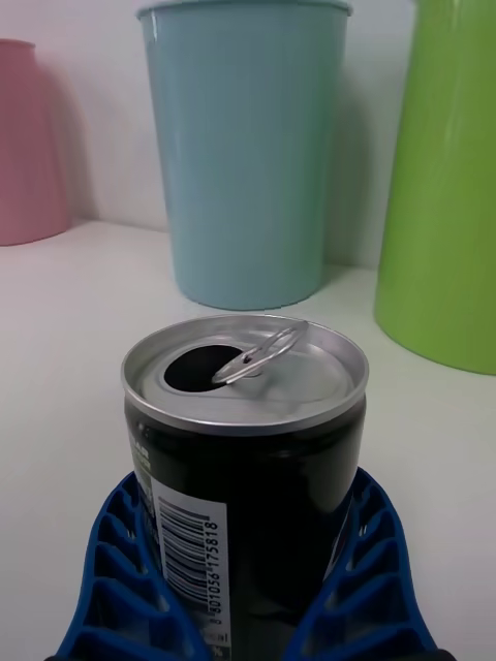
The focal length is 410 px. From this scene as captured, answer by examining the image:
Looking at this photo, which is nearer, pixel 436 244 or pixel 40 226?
pixel 436 244

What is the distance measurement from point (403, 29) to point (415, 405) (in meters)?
0.309

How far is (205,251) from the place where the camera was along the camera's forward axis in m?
0.348

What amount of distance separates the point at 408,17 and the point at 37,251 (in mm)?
470

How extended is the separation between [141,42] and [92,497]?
1.574 feet

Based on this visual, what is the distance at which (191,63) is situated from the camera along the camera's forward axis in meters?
0.272

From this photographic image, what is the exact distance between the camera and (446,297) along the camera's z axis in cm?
26.9

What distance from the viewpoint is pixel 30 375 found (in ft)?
0.959

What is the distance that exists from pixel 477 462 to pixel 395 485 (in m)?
0.052

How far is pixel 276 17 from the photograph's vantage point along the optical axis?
255mm

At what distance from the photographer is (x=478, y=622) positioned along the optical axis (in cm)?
15.1

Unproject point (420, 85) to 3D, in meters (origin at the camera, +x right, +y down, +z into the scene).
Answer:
(0.104, -0.147, 0.237)

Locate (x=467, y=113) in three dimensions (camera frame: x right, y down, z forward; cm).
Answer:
(12.2, -12.1, 21.9)

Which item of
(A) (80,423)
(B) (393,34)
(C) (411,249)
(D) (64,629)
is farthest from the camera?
(B) (393,34)

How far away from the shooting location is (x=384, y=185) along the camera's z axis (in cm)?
39.8

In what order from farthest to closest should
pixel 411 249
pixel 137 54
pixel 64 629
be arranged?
pixel 137 54 → pixel 411 249 → pixel 64 629

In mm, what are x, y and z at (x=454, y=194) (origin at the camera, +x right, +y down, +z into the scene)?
(126, -83, 241)

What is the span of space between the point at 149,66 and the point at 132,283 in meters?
0.201

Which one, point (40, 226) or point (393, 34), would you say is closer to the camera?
point (393, 34)

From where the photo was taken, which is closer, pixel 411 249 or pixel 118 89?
pixel 411 249

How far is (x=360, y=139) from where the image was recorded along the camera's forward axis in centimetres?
38.9

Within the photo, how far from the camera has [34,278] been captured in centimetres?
44.7

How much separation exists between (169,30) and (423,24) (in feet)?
0.518
